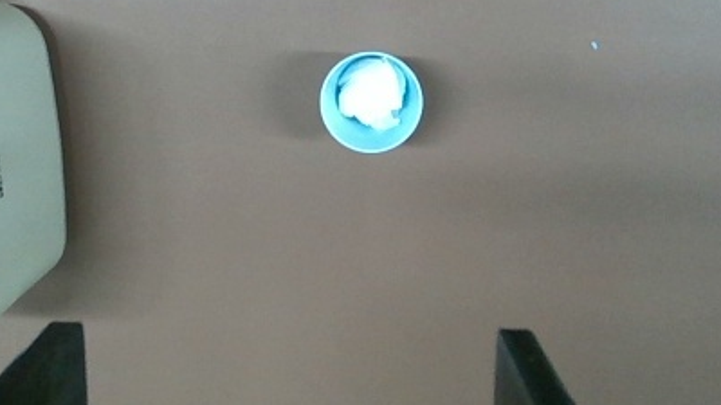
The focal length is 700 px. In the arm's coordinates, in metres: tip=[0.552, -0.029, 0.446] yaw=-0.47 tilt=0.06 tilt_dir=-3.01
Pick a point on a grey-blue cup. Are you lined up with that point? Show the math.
Grey-blue cup: at (372, 101)
Where the gripper would land: (350, 115)
Offset right in the picture ≈ 0.018 m
Offset up in the picture ≈ 0.011 m
Picture right, in the arm's axes = (cos(yaw), sin(yaw)) = (cos(-0.47), sin(-0.47)) = (0.892, -0.453)
Picture up, in the arm's axes = (-sin(yaw), cos(yaw)) = (0.453, 0.892)
Move = offset right · picture right + offset up · picture up = 0.018 · (0.892, -0.453) + 0.011 · (0.453, 0.892) = (0.021, 0.002) m
Goal = tip + move = (0.552, -0.029) + (0.021, 0.002) = (0.573, -0.027) m
Length of the move = √(0.021² + 0.002²) = 0.021 m
Lined up (within 0.02 m)? 0.021 ≥ 0.02, so no
